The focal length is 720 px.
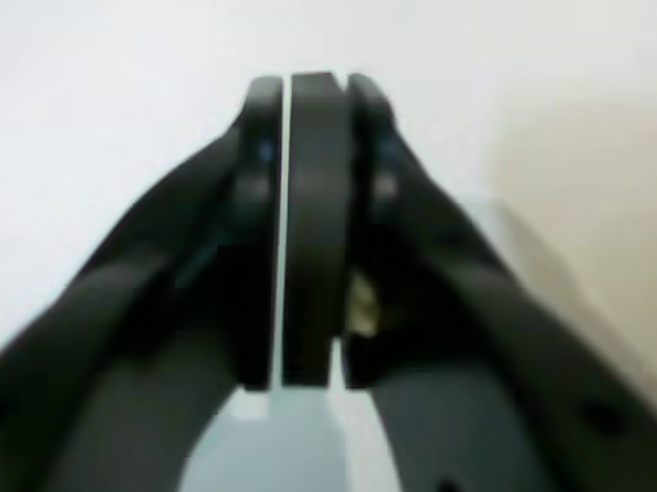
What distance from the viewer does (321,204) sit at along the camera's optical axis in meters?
0.09

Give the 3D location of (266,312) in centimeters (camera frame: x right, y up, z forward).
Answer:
(-0.9, -0.9, 9.9)

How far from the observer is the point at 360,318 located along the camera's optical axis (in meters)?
0.10

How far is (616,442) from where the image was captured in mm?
63

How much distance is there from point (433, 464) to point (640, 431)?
0.03 metres

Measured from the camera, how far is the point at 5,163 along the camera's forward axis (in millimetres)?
196

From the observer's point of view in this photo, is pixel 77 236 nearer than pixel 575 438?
No

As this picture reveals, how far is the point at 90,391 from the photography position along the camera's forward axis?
66mm

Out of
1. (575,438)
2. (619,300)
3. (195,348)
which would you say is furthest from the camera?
(619,300)

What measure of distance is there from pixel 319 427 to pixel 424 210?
0.354ft

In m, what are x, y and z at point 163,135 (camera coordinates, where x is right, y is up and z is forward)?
(-0.044, 0.029, 0.188)

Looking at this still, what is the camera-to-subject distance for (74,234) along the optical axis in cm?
19.3

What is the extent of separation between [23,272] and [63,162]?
1.26 inches

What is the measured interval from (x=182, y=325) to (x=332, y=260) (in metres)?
0.02

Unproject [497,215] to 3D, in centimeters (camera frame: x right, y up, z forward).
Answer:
(4.1, 0.8, 17.7)

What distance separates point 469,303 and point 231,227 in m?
0.03

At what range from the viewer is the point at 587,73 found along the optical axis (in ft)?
0.56

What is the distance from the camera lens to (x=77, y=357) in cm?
6.9

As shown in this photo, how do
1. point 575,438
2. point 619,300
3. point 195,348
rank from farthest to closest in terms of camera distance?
point 619,300, point 195,348, point 575,438

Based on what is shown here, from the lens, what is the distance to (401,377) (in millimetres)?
95

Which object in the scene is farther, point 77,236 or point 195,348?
point 77,236

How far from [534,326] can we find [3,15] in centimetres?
17.8

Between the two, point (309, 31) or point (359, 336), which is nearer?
point (359, 336)
